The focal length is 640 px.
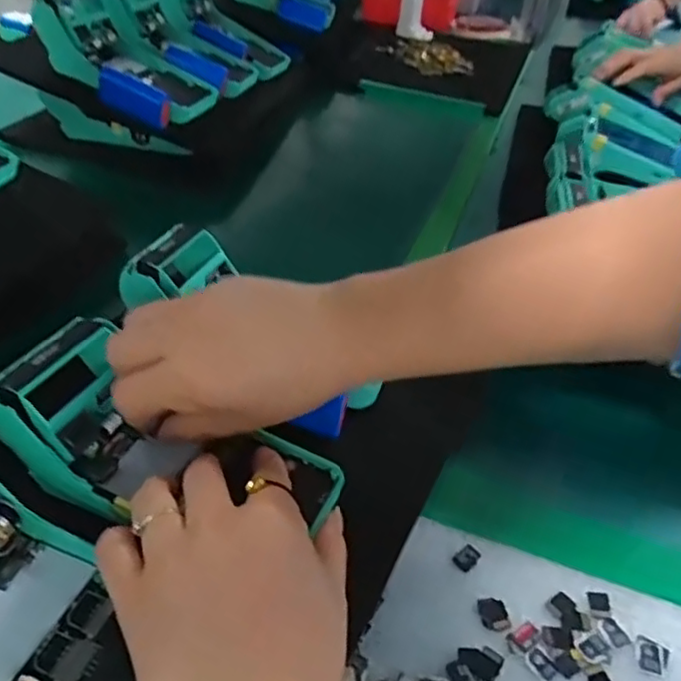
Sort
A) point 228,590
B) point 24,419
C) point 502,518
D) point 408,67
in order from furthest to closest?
point 408,67, point 502,518, point 24,419, point 228,590

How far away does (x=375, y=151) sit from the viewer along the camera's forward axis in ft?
3.148

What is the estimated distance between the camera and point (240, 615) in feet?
0.779

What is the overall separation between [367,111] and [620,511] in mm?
687

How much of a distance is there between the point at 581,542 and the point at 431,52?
0.877 m

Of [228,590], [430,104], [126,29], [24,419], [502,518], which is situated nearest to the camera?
[228,590]

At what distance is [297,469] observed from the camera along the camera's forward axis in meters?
0.334

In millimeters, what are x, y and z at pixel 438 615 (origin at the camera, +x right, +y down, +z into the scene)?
(49, 137, 317)

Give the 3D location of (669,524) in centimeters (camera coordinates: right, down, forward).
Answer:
(20.1, 11.3, 39.0)

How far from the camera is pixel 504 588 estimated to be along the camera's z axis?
332mm

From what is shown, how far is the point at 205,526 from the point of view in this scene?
0.256 metres

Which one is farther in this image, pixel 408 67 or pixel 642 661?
pixel 408 67

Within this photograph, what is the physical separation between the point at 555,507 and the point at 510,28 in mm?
1064

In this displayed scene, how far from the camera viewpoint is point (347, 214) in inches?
41.69

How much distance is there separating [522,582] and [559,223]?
18.7cm

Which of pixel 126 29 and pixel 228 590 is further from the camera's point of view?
pixel 126 29

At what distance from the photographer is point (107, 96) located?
0.603 meters

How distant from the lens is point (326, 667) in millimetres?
235

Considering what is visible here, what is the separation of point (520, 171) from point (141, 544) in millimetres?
833

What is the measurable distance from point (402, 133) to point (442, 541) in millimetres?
702

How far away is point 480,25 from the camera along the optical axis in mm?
1168

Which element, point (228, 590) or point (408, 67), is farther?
point (408, 67)

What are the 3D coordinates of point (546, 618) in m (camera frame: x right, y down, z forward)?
(0.104, 0.140, 0.321)
